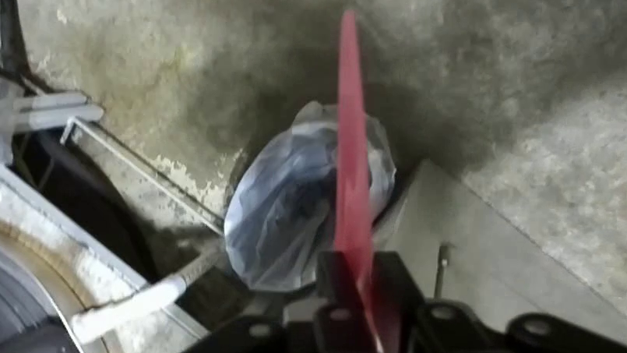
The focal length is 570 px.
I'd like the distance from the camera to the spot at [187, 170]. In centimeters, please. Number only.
119.8
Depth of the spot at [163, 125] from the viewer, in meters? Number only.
1.189
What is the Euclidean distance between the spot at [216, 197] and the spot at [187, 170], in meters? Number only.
0.085
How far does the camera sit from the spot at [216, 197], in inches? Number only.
47.0
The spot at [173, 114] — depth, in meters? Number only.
1.179
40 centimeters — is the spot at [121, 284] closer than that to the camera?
no
